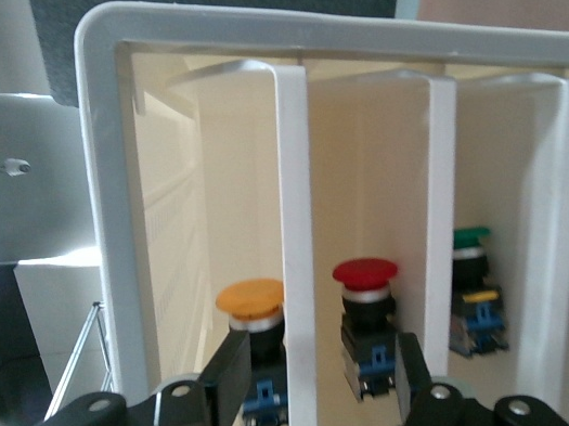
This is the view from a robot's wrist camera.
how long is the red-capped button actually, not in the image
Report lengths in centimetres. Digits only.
3.6
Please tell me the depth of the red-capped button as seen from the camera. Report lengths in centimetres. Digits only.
24.5
